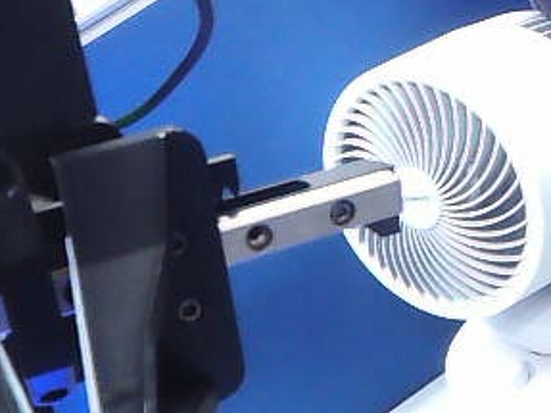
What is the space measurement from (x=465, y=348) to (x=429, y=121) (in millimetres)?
236

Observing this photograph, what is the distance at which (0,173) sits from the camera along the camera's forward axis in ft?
0.564

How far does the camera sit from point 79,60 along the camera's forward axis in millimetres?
179

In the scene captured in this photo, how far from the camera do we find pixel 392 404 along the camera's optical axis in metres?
0.811

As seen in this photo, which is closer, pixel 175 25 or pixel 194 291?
pixel 194 291

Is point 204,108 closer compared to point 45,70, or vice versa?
point 45,70

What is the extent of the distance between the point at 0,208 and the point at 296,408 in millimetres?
646

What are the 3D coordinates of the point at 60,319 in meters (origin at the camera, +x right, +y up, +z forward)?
(-0.043, -0.023, 0.171)

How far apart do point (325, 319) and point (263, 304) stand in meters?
0.060

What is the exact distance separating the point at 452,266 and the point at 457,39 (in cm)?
15.9

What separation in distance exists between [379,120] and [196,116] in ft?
0.510

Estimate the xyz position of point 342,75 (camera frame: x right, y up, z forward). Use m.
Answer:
(0.056, 0.110, 0.742)

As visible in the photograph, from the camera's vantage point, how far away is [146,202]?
6.12 inches

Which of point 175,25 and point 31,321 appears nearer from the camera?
point 31,321

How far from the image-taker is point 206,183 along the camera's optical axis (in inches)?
6.65

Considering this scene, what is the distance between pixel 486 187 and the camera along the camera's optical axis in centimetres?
58.6

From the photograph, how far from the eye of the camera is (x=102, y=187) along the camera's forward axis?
156mm

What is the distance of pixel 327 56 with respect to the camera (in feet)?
2.409

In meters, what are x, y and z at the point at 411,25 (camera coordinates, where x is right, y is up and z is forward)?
(0.115, 0.154, 0.754)

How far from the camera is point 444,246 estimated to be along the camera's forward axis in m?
0.626

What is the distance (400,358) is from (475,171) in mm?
272
